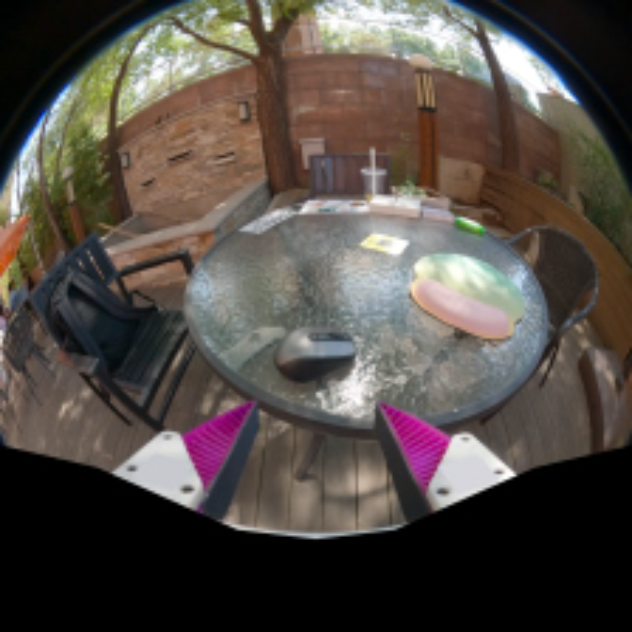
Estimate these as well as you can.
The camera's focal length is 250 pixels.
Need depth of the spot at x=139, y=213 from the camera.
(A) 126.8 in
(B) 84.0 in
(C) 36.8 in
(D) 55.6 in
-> (A) 126.8 in
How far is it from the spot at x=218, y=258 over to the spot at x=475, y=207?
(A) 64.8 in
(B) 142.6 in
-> (B) 142.6 in
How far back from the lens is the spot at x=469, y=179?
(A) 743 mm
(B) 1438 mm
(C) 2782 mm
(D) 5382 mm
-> (C) 2782 mm
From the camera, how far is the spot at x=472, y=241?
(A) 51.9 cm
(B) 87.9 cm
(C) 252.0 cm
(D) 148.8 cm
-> (A) 51.9 cm
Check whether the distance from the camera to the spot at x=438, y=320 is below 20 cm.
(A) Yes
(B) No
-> (B) No
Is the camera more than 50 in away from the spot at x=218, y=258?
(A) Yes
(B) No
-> (B) No
